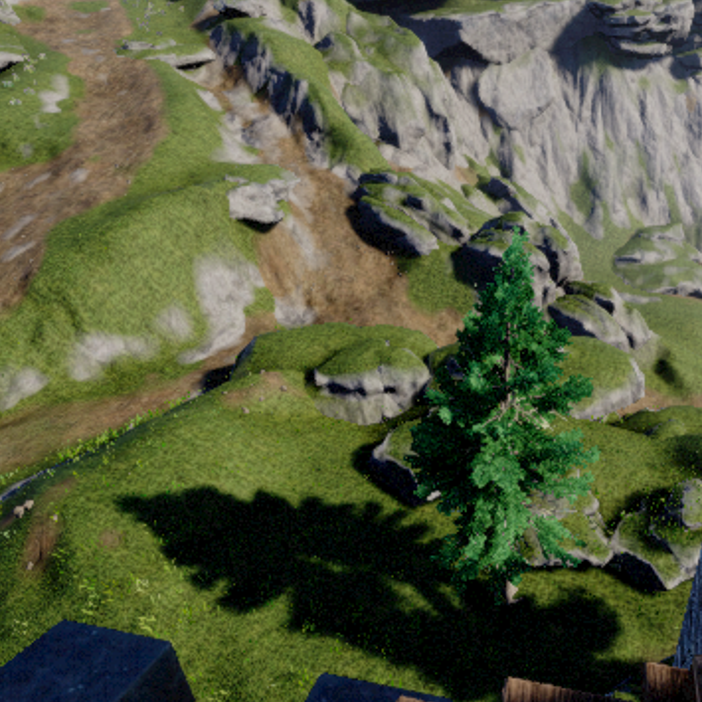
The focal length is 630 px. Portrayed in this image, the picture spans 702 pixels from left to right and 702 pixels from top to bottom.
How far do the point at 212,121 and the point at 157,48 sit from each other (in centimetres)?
1309

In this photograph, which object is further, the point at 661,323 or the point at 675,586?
the point at 661,323

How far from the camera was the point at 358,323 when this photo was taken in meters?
39.8

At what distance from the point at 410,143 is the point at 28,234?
34.3m

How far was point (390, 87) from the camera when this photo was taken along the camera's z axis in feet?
193

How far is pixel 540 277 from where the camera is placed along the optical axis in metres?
39.4

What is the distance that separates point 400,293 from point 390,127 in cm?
2480

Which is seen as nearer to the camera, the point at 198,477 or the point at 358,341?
the point at 198,477

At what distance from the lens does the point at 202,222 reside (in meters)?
38.3

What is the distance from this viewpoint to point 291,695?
18.6 meters

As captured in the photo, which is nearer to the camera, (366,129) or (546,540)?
(546,540)

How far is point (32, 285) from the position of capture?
35.2m

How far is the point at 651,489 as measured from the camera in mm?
23149

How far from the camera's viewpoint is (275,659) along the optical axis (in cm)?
1950

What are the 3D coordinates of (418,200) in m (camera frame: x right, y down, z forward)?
(4.84, -10.60, 43.09)

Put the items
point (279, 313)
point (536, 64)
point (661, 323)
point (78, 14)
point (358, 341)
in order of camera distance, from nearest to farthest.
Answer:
1. point (358, 341)
2. point (279, 313)
3. point (661, 323)
4. point (78, 14)
5. point (536, 64)

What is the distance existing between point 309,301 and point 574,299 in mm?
17438

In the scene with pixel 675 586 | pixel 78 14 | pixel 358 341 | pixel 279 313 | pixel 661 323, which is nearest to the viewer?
pixel 675 586

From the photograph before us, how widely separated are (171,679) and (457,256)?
37120 mm

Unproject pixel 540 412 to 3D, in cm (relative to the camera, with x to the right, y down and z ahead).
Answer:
(506, 157, 1636)

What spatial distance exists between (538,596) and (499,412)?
8912mm

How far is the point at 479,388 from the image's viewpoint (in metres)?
15.0

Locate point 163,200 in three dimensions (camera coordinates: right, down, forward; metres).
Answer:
(-10.56, -8.87, 37.71)
